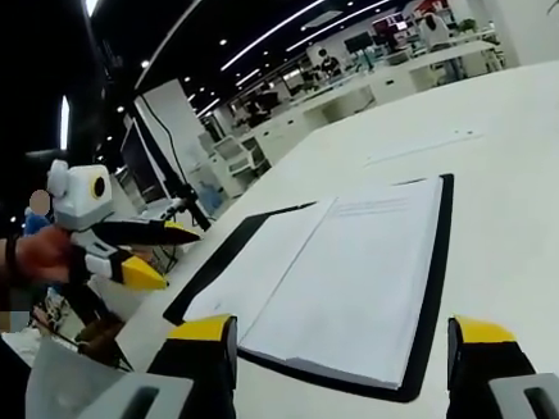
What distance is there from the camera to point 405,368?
161 millimetres

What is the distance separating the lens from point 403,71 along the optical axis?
192.9cm

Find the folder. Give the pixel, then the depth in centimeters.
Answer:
(353,263), 29.6 centimeters

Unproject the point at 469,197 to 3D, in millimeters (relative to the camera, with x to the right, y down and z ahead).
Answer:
(232, -14, 275)

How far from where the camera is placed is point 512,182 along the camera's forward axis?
24.3 cm

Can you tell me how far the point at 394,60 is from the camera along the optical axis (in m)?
3.137

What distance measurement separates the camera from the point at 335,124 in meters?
1.136

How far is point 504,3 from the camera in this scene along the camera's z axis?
1.207 meters

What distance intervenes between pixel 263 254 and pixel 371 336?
10.80 inches

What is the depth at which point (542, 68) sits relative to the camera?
18.72 inches

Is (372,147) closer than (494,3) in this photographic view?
Yes

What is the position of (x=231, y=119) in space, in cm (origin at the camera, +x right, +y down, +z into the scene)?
(-107.6, -187.6, 550.9)

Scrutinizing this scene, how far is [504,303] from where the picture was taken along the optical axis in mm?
150

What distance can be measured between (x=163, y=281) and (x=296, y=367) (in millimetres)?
146

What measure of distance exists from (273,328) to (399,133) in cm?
55.2

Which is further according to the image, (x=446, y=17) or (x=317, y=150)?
(x=446, y=17)

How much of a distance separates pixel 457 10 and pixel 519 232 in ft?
24.866
